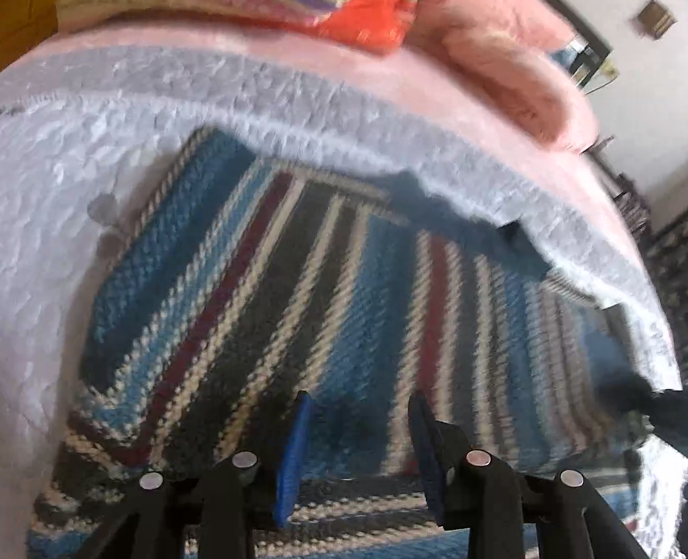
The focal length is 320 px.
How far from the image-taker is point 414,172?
11.35 inches

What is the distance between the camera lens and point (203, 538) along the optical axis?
0.041 metres

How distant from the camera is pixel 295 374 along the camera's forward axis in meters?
0.133

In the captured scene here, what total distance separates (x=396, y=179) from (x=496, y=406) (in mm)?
183

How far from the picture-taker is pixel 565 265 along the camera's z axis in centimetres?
34.0

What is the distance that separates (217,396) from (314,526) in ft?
0.233

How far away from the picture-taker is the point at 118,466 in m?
0.083

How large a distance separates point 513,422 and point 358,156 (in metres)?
0.237

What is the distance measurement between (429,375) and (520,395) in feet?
0.233

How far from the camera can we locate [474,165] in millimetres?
360

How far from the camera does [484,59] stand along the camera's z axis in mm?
544

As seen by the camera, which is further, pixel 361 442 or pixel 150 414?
pixel 361 442

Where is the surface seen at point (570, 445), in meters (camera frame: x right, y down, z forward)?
(0.155, 0.109, 0.155)

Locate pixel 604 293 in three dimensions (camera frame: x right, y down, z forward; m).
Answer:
(0.391, 0.008, 0.363)

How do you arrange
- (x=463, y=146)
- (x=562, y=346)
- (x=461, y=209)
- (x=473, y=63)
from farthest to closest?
(x=473, y=63) > (x=463, y=146) > (x=461, y=209) > (x=562, y=346)

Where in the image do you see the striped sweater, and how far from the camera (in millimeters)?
[339,295], 161 millimeters

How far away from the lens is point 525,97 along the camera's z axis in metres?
0.538

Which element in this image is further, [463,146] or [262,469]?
[463,146]
